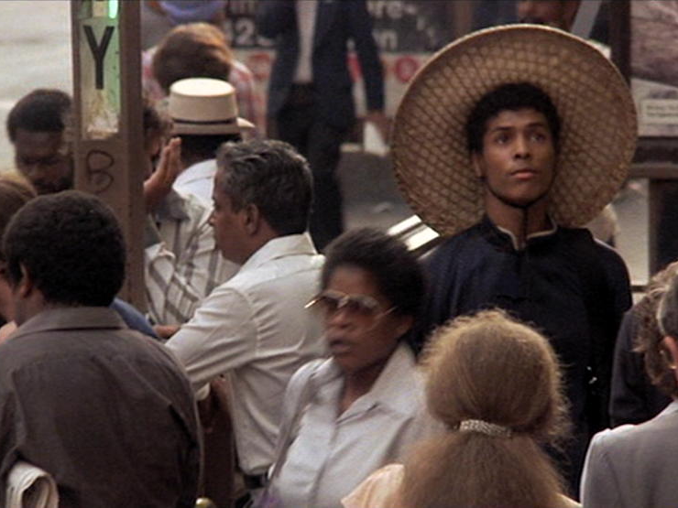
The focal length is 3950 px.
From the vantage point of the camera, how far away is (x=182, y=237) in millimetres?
13394

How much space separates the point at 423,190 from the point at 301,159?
0.37 metres

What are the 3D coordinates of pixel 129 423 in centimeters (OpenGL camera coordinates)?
(-49, -40, -929)

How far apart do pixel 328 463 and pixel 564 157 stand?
87.3 inches

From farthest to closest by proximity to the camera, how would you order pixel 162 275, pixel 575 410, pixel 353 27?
pixel 353 27 → pixel 162 275 → pixel 575 410

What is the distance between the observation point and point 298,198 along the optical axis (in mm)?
11282

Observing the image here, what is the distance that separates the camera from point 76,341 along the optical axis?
9223mm

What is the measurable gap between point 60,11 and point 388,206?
4183 mm

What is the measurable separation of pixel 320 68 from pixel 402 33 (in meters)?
1.81

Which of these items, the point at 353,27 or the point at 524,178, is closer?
the point at 524,178

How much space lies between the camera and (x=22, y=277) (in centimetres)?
941

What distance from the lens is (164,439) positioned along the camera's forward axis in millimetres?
9440

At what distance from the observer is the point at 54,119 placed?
13.4 meters

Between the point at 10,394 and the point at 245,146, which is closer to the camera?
the point at 10,394

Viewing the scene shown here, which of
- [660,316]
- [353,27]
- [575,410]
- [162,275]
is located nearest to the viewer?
[660,316]

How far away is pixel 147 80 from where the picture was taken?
832 inches

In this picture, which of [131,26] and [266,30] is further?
[266,30]

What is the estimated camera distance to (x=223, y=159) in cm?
1143

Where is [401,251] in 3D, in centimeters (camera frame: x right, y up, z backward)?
(16, 1, -976)

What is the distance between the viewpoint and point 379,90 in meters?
22.4

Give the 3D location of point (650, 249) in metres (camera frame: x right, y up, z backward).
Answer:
(1.28, 0.02, -16.23)

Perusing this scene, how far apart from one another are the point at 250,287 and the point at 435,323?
1.69 feet

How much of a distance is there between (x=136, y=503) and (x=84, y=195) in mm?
786
